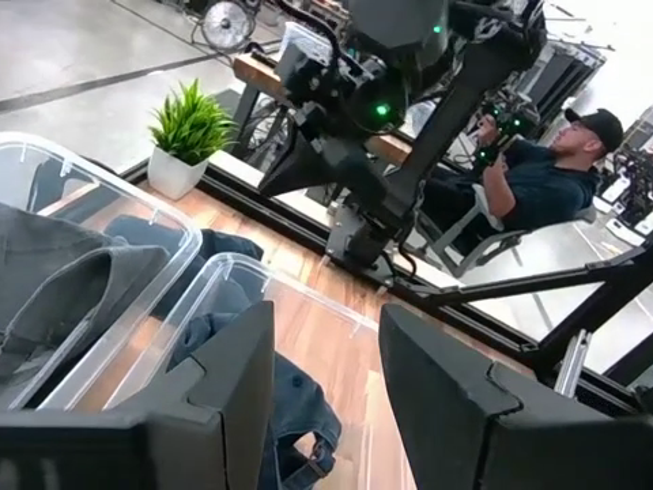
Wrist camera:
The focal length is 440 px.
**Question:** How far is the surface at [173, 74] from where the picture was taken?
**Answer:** It's 372.7 cm away.

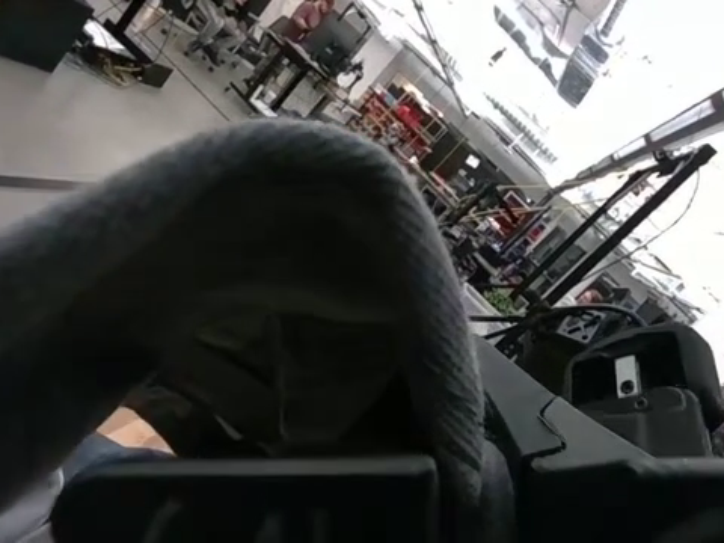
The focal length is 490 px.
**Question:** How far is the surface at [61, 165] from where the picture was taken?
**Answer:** It's 255.8 cm away.

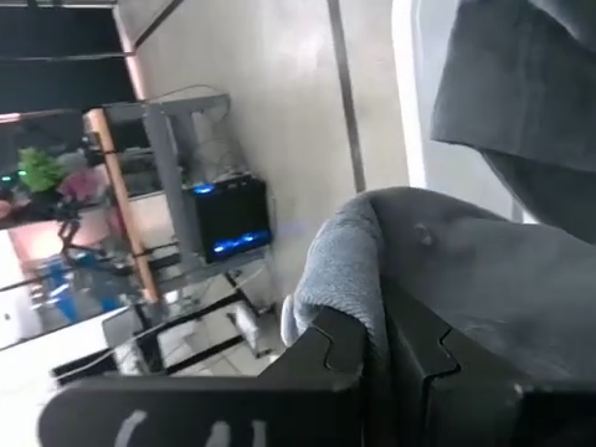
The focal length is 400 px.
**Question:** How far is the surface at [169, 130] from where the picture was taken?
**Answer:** It's 263.3 cm away.

